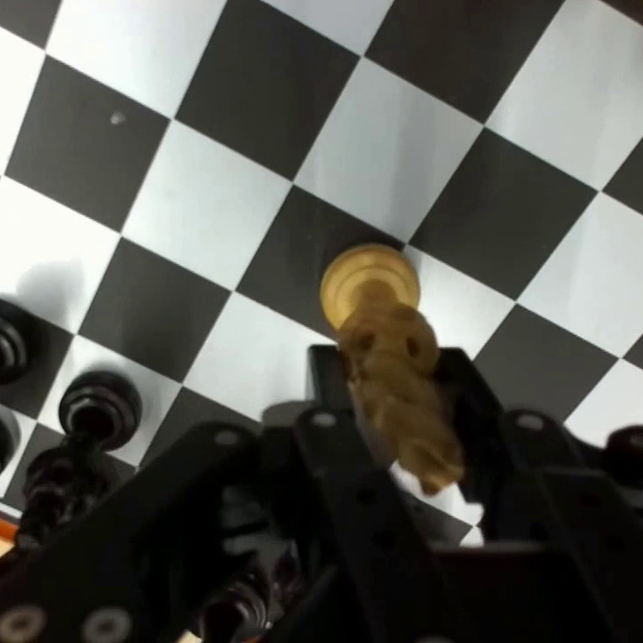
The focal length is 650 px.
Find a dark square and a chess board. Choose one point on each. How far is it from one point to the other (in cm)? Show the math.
Dark square: at (272, 72), depth ≈ 18.1 cm
Chess board: at (117, 163), depth ≈ 19.5 cm
Gap in the image plane ≈ 5.1 cm
Depth gap = 19.5 - 18.1 = 1.4 cm
Straight-line distance = √(gap in the image plane² + depth gap²) = √(5.1² + 1.4²) = 5.3 cm
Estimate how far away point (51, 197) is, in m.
0.202
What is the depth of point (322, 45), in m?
0.177
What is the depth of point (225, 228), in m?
0.200
